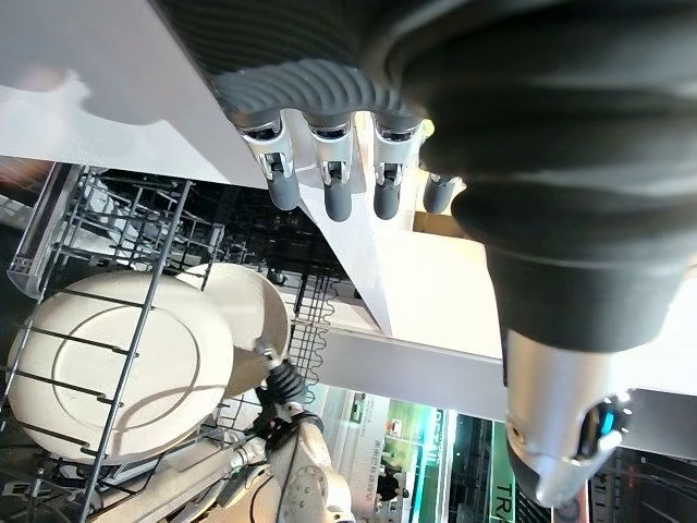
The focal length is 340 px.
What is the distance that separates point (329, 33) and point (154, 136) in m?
0.187

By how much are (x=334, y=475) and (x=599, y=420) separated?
0.381m

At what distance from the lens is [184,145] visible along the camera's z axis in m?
0.206

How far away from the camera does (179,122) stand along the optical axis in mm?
184

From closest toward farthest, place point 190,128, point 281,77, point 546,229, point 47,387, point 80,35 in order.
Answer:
point 546,229, point 281,77, point 80,35, point 190,128, point 47,387

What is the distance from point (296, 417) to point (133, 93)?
15.48 inches

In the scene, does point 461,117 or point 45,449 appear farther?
point 45,449

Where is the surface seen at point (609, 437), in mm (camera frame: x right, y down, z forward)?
(55, 34, 75)

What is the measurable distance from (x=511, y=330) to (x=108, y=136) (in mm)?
254

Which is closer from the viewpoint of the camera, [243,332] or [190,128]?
[190,128]

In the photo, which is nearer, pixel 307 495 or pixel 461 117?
pixel 461 117

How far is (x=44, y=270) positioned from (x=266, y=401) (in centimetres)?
30.4

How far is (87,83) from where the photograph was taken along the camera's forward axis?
16.3 centimetres

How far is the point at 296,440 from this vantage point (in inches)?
16.22

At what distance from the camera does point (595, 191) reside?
0.049 metres

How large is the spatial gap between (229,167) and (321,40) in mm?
178

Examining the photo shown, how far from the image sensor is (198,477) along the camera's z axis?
0.595m

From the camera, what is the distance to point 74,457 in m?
0.305

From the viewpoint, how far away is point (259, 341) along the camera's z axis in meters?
0.515

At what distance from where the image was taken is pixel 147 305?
0.923ft

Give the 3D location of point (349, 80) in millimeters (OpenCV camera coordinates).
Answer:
(-1, -43, 73)

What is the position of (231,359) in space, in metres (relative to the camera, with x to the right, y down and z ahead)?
(-0.140, 0.088, 0.385)

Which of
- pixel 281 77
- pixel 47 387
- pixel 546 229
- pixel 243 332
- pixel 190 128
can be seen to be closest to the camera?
pixel 546 229
